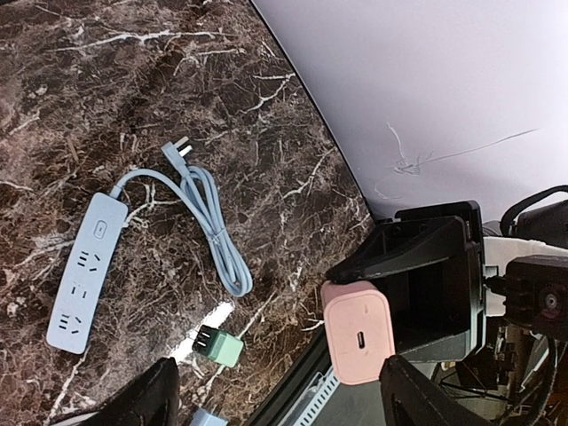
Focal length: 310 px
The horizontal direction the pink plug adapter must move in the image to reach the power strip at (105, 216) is left.
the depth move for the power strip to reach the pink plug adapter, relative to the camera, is closer
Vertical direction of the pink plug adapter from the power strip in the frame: down
